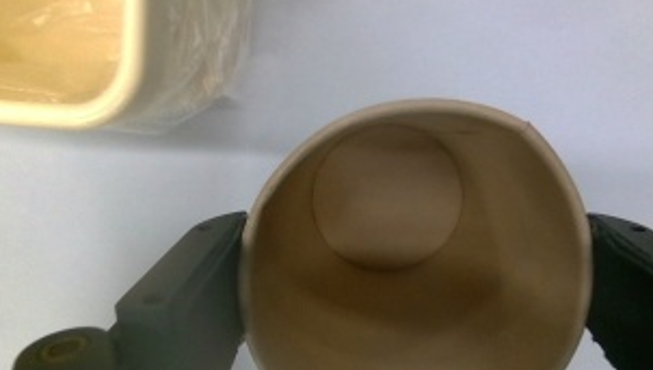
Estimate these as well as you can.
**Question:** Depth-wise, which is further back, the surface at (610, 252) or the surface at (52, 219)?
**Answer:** The surface at (52, 219)

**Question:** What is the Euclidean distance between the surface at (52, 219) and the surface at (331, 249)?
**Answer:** 26.0 cm

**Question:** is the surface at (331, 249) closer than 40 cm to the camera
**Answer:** Yes

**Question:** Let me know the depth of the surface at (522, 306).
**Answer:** 9.5 cm

